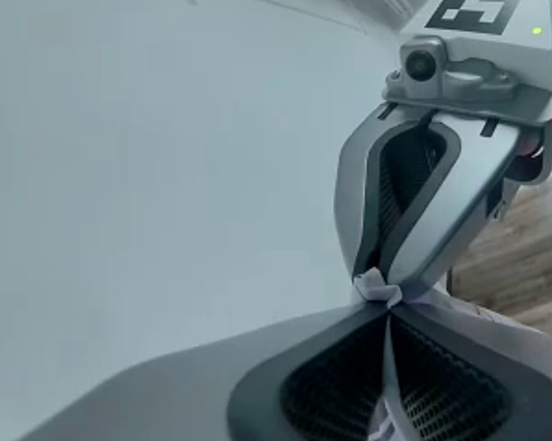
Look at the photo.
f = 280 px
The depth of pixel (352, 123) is 59.9 in.
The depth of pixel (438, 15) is 4.6 in.
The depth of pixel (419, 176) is 5.9 in.
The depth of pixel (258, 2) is 50.7 in.
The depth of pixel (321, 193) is 43.3 in.
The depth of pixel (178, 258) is 26.8 in.
